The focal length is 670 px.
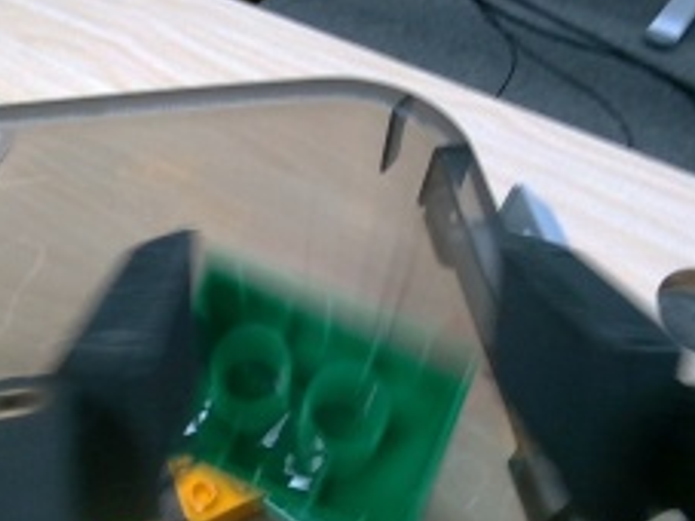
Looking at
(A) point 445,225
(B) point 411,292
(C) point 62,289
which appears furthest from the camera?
(C) point 62,289

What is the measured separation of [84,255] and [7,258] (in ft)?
0.084

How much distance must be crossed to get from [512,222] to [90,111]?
0.125 m

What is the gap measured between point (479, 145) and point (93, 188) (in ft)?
0.758

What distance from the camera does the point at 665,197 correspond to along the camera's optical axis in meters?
0.357

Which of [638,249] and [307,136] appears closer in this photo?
[307,136]

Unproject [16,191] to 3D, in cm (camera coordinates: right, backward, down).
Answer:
(-10.4, -19.9, -2.1)

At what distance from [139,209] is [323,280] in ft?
0.234

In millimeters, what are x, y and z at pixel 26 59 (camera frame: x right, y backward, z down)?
(-203, -398, -126)

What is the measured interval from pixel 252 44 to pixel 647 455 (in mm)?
394

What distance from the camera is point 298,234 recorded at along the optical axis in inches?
9.03

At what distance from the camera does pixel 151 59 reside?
1.330ft

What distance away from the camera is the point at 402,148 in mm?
194

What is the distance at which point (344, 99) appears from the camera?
192 mm

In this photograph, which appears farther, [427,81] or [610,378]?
[427,81]

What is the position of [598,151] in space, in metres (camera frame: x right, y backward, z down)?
(0.137, -0.376, -0.060)

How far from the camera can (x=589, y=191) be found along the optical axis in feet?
1.167

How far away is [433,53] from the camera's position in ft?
4.883

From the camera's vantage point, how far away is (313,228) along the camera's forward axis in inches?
8.94

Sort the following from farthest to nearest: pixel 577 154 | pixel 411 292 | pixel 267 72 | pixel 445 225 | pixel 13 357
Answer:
1. pixel 267 72
2. pixel 577 154
3. pixel 13 357
4. pixel 411 292
5. pixel 445 225

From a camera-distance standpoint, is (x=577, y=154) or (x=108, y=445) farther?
(x=577, y=154)

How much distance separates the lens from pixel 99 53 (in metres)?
0.407

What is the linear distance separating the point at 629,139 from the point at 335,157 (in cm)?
129.2
